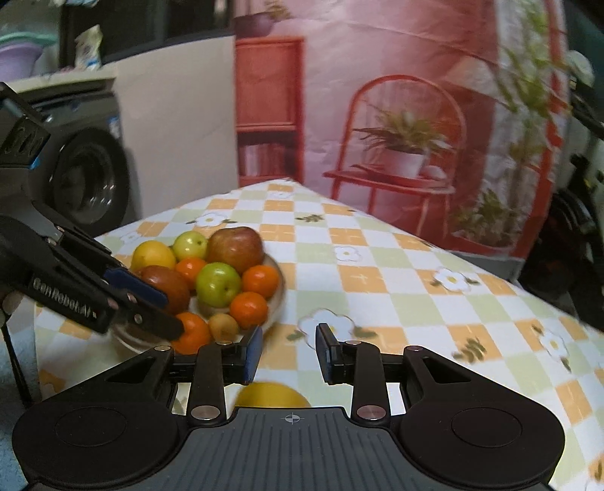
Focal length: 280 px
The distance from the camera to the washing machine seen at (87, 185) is 99 cm.
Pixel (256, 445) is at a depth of 5 cm.
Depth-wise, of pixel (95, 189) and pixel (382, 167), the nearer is pixel (382, 167).
